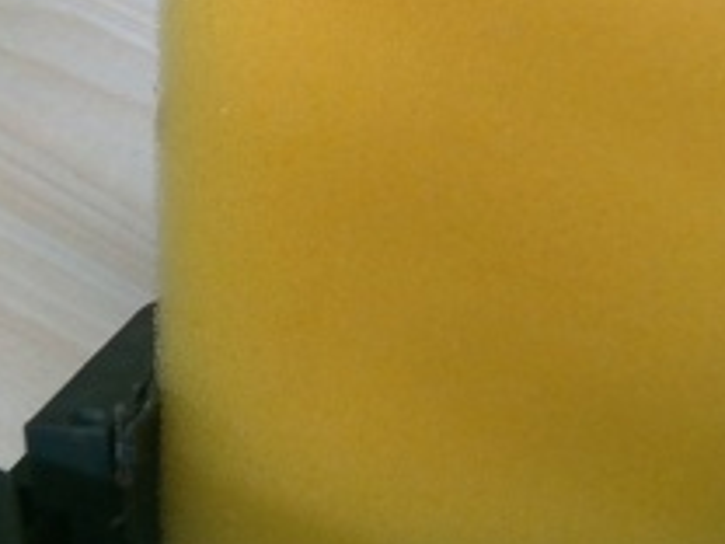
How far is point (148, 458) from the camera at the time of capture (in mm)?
73

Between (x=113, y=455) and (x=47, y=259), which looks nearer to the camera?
(x=113, y=455)

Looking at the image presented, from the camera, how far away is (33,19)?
23.4cm

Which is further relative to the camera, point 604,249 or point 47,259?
point 47,259

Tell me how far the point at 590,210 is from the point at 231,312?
1.42 inches

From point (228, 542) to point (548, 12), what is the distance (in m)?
0.06

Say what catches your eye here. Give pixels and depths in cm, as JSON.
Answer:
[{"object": "sponge", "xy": [524, 217], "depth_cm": 7.2}]

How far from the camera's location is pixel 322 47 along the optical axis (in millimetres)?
73

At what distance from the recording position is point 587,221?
7.1cm

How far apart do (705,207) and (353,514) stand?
0.04 m

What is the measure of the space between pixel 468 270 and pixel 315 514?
0.03 meters

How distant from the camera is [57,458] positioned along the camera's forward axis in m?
0.07

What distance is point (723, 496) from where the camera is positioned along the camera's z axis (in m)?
0.07

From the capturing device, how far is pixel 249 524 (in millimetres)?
75

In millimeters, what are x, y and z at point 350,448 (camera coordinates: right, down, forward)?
(-1, 17, 74)

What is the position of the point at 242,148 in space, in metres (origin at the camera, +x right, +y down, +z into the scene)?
(-0.011, -0.012, 0.074)

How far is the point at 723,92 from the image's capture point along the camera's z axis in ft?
0.23
